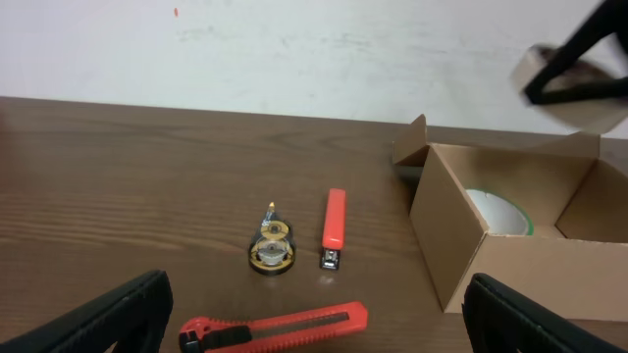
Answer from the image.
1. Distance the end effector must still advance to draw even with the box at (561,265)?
11.5cm
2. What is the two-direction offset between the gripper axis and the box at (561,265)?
right 18.6cm, down 9.3cm
